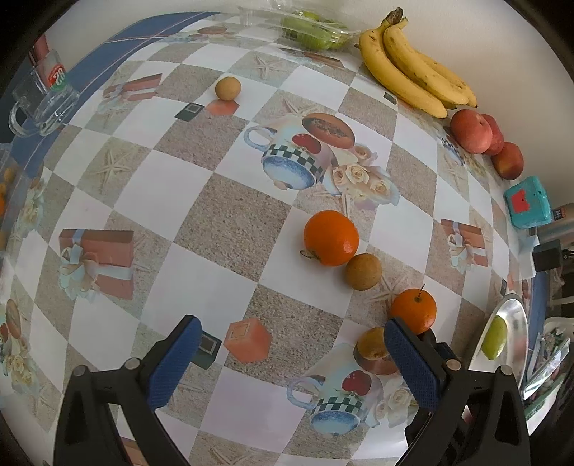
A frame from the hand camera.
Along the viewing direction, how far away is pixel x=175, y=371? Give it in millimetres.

73 millimeters

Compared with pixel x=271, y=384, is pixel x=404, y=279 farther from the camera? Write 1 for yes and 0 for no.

1

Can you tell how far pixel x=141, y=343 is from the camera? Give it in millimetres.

117 millimeters

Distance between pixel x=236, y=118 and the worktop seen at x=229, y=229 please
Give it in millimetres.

104 millimeters

